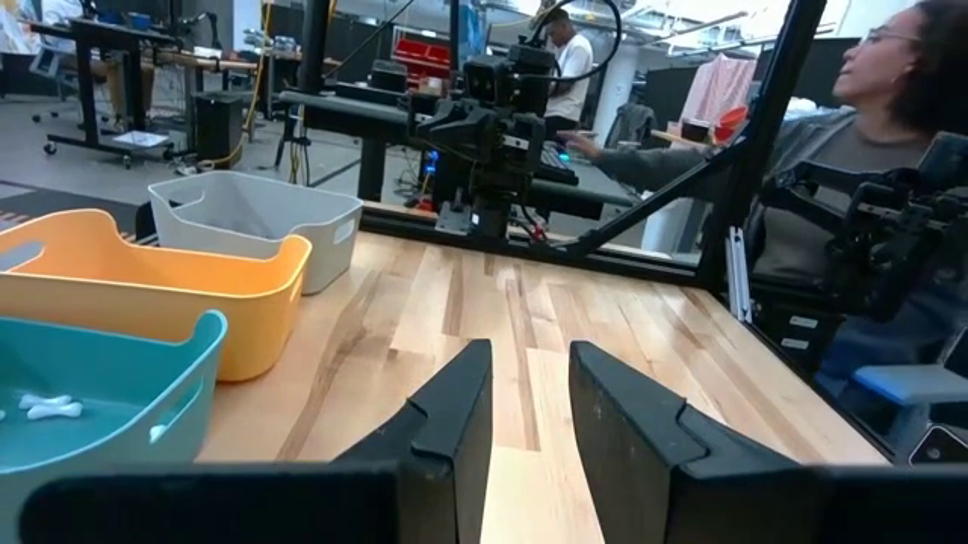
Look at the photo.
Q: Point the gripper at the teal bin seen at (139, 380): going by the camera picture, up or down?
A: down
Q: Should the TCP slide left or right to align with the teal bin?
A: left
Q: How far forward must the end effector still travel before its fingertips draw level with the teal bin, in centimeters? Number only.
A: 17.2
